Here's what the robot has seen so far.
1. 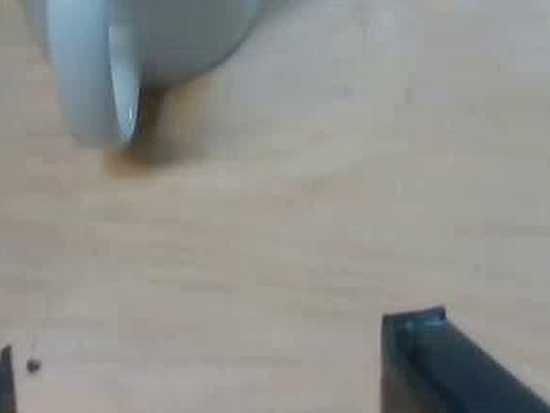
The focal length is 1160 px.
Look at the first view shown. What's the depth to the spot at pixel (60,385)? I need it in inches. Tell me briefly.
About 12.5 inches from the camera.
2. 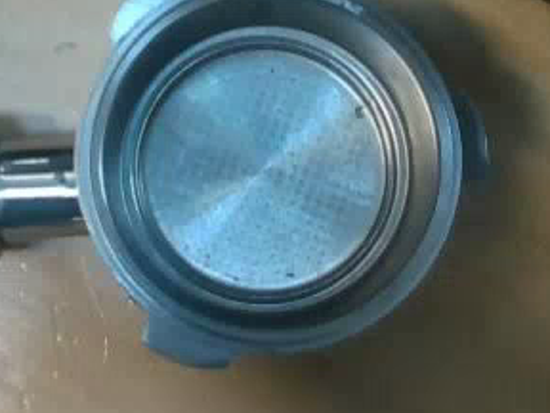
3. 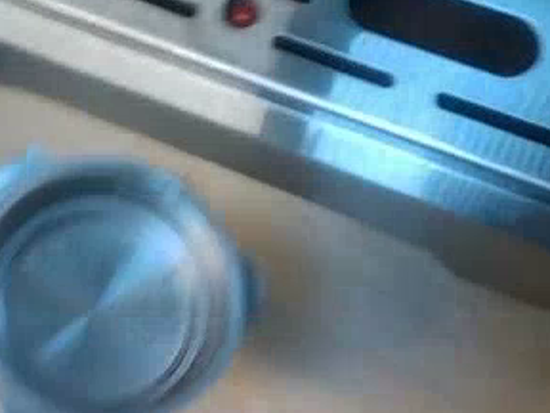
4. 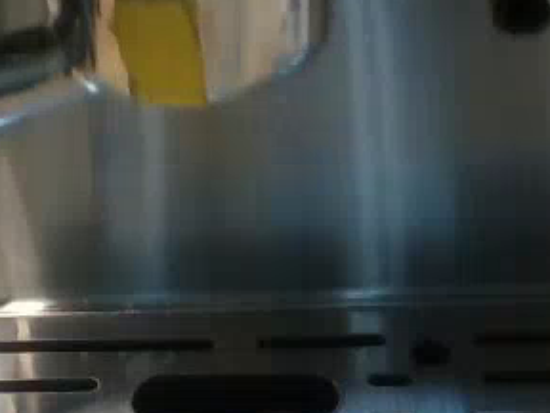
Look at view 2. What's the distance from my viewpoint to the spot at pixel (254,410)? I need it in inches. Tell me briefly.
Close to 8.7 inches.
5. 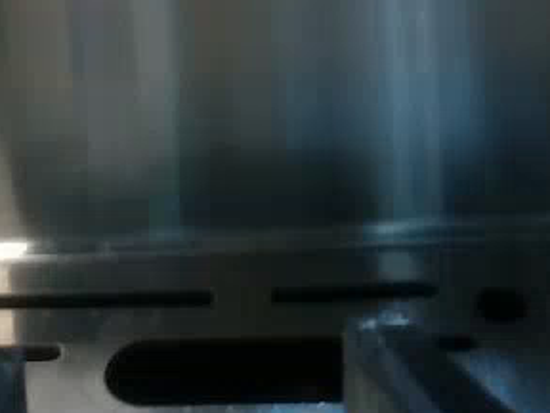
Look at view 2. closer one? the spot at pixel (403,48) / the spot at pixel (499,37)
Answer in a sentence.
It's the spot at pixel (403,48).
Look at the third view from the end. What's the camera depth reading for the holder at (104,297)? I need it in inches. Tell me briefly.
Roughly 10.9 inches.
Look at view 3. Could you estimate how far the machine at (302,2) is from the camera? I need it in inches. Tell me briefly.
Around 13.3 inches.
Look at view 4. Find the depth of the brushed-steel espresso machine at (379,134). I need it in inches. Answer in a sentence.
The depth is 12.8 inches.
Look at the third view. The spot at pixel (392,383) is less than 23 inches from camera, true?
Yes
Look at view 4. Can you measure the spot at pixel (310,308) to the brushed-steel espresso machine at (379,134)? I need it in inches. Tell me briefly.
Around 2.3 inches.
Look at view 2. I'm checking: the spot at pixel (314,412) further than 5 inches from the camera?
Yes
